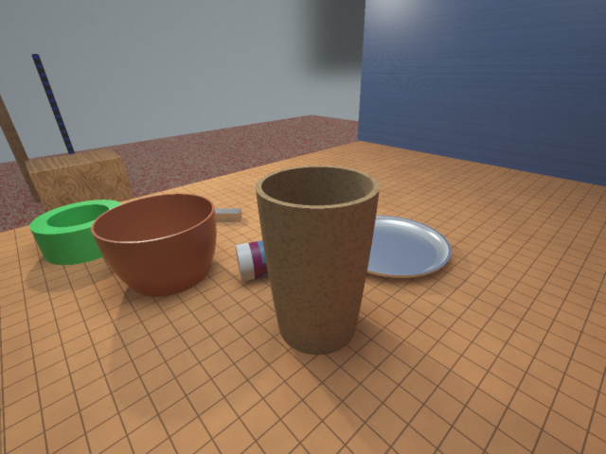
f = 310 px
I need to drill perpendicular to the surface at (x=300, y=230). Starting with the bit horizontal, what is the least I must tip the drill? around 1 degree
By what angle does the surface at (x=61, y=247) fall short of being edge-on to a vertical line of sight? around 0 degrees
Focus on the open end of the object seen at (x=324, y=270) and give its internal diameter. around 8.8 cm
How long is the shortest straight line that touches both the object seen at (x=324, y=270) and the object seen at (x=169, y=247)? around 9.3 cm
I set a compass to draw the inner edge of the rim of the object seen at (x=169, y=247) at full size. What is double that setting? around 12.6 cm
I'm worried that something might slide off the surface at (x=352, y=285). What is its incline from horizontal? around 86 degrees
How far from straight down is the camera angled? around 62 degrees
